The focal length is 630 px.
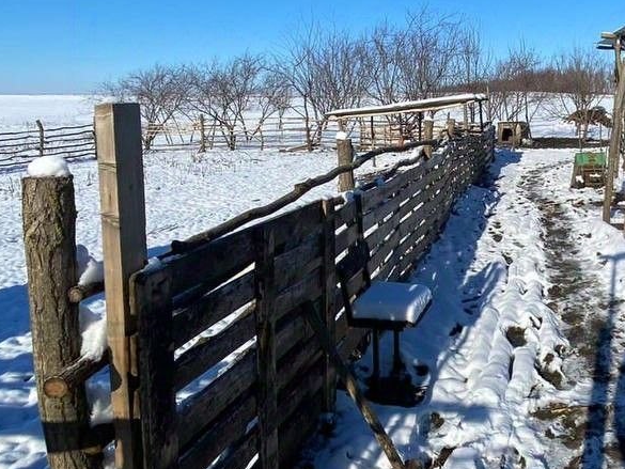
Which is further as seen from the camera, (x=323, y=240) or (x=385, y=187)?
(x=385, y=187)

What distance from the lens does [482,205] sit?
12.7 m

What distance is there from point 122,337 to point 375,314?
225 cm

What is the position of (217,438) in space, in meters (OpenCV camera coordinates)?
(-0.40, 0.93, 3.23)

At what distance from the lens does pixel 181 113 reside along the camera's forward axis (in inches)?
1665

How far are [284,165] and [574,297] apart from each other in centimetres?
1883

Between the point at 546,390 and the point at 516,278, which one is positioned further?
the point at 516,278

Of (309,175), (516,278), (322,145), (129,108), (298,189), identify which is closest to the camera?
(129,108)

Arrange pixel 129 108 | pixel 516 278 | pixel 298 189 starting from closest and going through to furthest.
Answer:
pixel 129 108
pixel 298 189
pixel 516 278

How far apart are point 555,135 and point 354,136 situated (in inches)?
466

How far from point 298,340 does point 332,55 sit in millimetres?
34537

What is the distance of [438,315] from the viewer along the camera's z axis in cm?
622

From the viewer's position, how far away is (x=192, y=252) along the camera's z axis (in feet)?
9.60

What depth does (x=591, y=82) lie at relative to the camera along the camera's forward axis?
35670 mm

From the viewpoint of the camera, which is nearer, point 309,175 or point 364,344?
point 364,344

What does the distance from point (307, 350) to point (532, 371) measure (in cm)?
187

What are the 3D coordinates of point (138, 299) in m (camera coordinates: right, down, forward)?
(-0.61, 0.22, 2.54)

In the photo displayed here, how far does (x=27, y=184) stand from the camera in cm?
248

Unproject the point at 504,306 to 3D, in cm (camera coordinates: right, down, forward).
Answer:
(195, 73, 628)

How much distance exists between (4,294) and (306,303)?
222 inches

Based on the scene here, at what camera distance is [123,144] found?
2.41 m

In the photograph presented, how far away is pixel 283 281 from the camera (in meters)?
3.85

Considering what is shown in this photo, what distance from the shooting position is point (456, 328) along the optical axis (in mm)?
5981
